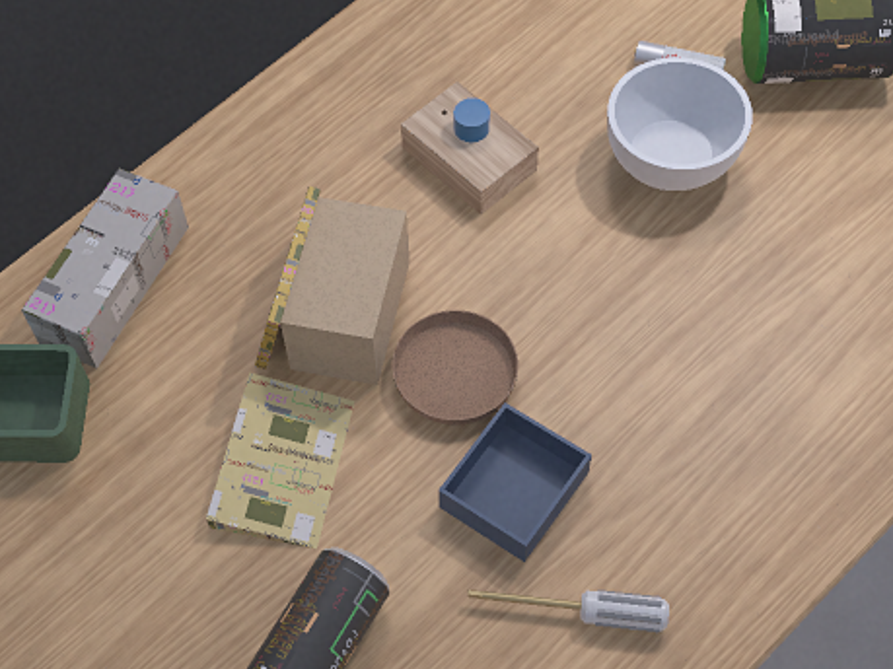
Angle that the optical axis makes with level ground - 60 degrees
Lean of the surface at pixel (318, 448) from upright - 78 degrees
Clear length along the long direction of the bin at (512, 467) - 3.0 in
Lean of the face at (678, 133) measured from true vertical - 89 degrees
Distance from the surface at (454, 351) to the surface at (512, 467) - 4.0 in
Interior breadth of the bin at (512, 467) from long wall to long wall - 2.5 in
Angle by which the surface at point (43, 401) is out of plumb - 90 degrees
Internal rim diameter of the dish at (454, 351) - 3.5 in
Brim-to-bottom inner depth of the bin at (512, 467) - 1.0 in
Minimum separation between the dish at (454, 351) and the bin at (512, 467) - 0.2 in
